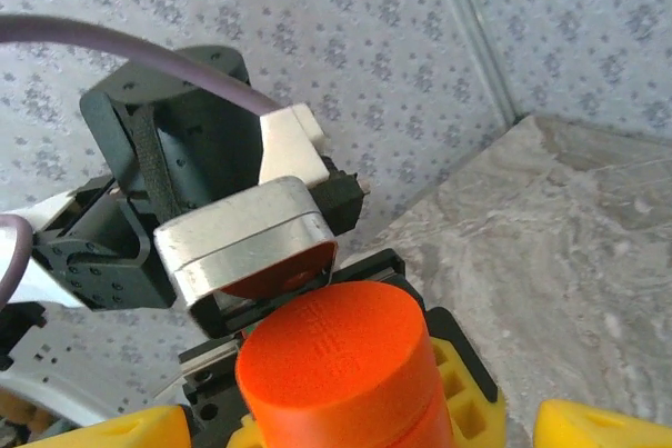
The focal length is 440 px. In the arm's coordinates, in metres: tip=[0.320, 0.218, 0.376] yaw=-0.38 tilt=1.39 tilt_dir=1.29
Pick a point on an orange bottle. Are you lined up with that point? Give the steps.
Orange bottle: at (339, 381)
Where the gripper would land, going straight down: (361, 423)
Error right in the image: about 0.001 m
Error up in the image: about 0.004 m
Image right, in the arm's axes = (cos(yaw), sin(yaw)) = (cos(-0.38), sin(-0.38)) = (0.929, -0.371)
Image up, in the arm's axes = (-sin(yaw), cos(yaw)) = (0.371, 0.929)
Move = error right * image right + error up * image up = 0.001 * (0.929, -0.371) + 0.004 * (0.371, 0.929) = (0.002, 0.003) m
Goal = tip + move = (0.320, 0.218) + (0.002, 0.003) = (0.322, 0.221) m
Distance to move = sqrt(0.002^2 + 0.003^2) = 0.004 m
Lined up (within 0.02 m)? 0.004 < 0.02, so yes
